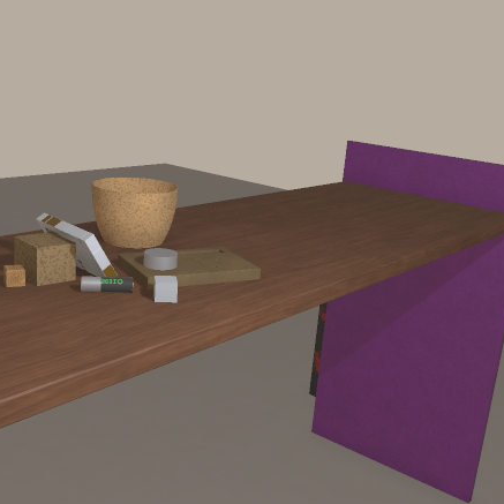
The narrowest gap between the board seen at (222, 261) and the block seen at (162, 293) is 2.0 centimeters.
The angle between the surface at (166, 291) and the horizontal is 90 degrees.
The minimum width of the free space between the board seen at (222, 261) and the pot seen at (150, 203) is 6.8 centimeters.
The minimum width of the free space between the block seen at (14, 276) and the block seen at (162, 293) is 17.5 centimeters.
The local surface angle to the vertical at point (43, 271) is 0 degrees.
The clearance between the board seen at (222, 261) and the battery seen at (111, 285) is 2.1 centimeters.
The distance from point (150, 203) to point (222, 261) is 16.3 centimeters.
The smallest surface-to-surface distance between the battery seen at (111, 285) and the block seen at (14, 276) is 7.5 centimeters.
